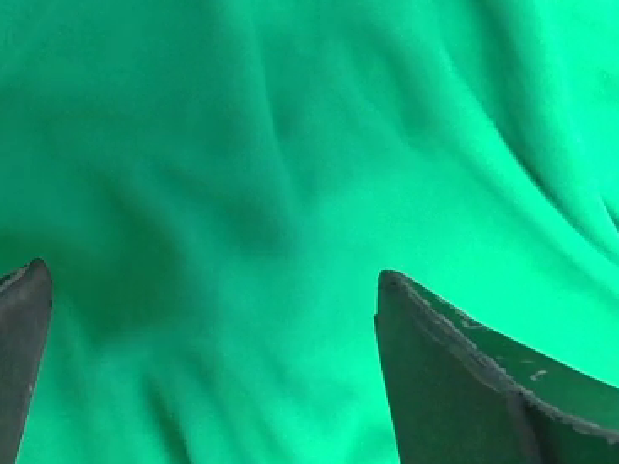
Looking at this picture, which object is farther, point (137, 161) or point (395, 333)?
point (137, 161)

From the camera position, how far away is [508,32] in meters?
0.20

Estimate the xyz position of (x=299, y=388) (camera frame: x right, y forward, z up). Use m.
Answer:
(-0.004, 0.218, -0.051)

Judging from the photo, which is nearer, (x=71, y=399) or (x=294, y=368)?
(x=71, y=399)

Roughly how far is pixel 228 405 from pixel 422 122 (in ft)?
0.35

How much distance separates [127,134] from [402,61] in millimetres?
81

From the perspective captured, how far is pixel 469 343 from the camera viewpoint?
0.339ft

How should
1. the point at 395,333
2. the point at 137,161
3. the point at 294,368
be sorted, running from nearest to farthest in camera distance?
the point at 395,333 < the point at 137,161 < the point at 294,368

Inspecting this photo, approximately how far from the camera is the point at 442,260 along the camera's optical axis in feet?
0.77

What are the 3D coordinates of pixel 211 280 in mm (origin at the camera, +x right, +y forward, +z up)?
(-28, 186, -14)

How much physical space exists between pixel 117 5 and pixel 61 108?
0.088 ft

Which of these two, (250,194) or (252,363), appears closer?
(250,194)

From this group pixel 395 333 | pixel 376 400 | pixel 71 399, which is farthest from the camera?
pixel 376 400

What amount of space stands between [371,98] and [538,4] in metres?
0.06

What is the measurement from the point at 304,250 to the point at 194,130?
0.05m

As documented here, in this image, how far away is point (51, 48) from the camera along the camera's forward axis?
14.1 centimetres

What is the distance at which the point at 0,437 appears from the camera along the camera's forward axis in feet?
0.38

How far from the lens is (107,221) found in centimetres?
16.5

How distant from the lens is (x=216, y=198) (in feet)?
0.58

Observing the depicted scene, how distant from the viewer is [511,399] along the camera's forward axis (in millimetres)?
83

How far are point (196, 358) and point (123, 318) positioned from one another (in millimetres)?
28

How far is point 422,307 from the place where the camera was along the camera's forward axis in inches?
4.74

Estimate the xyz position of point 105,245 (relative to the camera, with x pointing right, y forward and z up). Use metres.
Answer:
(-0.053, 0.168, -0.004)
